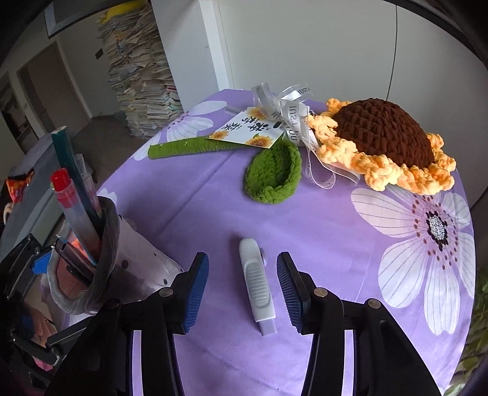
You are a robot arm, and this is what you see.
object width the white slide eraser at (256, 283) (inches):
0.6
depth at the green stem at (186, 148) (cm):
24.4
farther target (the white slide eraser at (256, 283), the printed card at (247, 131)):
printed card
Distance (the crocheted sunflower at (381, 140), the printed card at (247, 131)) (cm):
15.5
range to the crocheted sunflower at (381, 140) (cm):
13.6
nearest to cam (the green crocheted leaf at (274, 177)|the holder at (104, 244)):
holder
